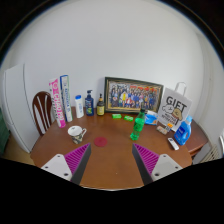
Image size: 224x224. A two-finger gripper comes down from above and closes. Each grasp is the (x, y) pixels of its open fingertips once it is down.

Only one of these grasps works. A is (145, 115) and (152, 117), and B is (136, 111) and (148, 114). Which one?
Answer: B

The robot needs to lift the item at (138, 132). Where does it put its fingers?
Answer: [[138, 112], [145, 114]]

